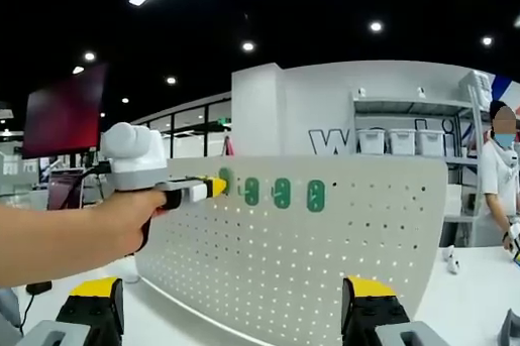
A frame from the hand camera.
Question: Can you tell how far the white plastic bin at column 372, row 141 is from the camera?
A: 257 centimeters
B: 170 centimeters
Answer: B

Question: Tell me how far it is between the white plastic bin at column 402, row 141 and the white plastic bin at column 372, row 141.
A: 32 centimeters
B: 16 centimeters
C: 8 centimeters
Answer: A

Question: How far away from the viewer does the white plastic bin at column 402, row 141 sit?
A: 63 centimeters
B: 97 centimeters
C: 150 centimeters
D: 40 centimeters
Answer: C

